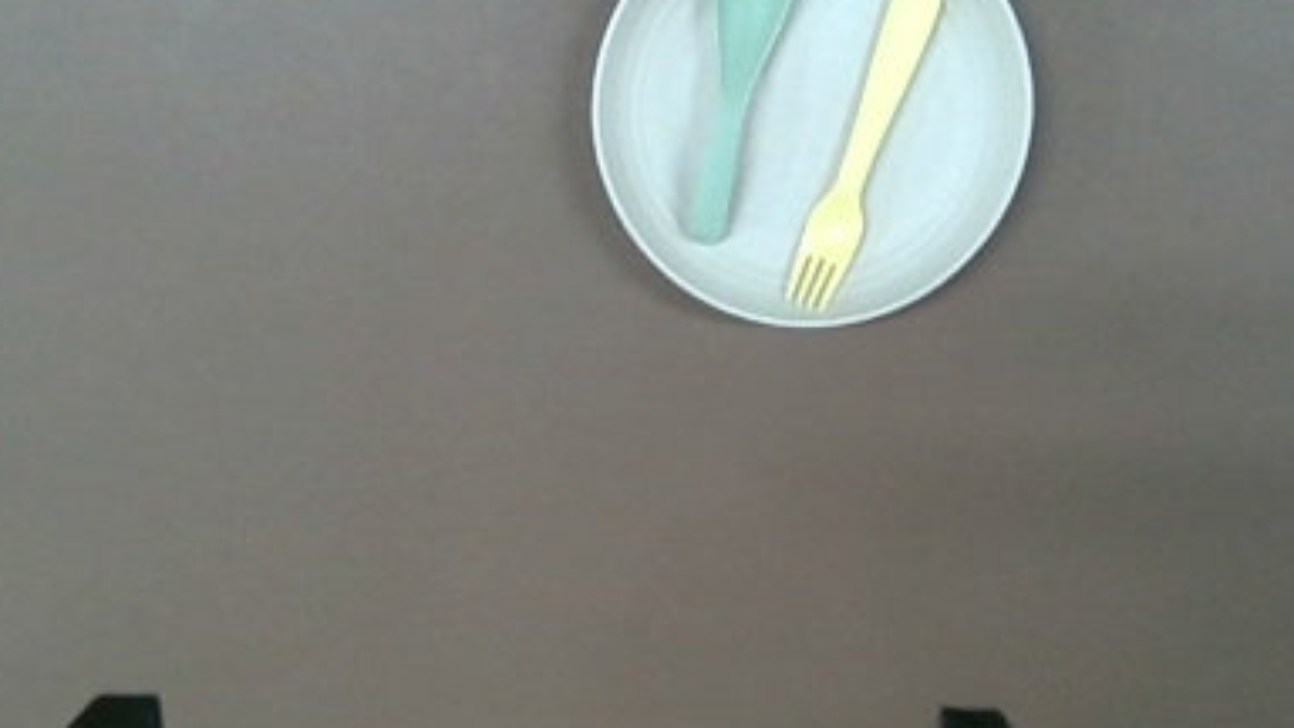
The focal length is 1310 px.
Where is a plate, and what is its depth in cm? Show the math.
Position in the image: (982, 102)
Edges: (591, 107), (1032, 107)
Apparent size = 1032 - 591 = 441 px
True size ≈ 20.3 cm
Depth = focal length × true size / apparent size = 1310 × 20.3 / 441 = 60.3 cm
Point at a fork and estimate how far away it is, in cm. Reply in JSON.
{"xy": [867, 136], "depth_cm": 60.9}
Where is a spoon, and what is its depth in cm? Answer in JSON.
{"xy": [739, 75], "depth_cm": 60.2}
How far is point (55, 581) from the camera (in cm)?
67.1
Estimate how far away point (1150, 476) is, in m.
0.628
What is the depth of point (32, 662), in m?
0.678
